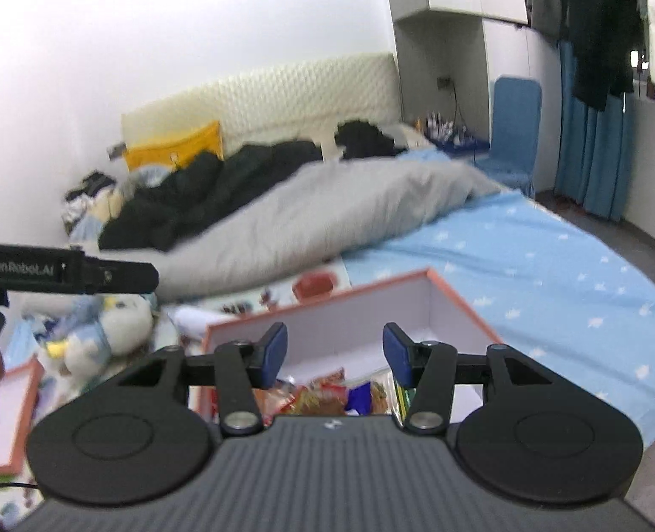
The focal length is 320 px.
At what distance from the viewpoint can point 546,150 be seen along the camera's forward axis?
176.7 cm

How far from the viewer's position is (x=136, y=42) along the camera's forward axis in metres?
1.38

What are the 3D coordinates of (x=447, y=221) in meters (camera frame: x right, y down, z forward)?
(0.314, -0.115, 0.780)

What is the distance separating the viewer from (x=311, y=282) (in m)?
0.66

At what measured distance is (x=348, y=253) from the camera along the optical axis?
728 millimetres

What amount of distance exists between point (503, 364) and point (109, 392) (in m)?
0.10

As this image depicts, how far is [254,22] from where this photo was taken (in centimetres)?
149.8

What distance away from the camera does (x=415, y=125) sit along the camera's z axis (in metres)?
1.88

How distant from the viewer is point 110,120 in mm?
1610

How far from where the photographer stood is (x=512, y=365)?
0.08m

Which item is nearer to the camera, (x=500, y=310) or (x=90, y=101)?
(x=500, y=310)

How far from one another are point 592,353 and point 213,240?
2.663 ft

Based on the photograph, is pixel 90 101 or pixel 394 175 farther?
pixel 90 101

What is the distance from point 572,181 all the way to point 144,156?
2951mm

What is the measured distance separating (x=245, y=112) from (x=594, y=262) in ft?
6.14

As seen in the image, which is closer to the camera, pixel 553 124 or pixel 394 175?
pixel 394 175

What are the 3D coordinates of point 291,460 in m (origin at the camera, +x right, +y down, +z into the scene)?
(-0.006, 0.034, 0.047)

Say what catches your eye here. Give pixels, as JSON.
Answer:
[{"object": "orange-edged lid", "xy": [15, 408]}]
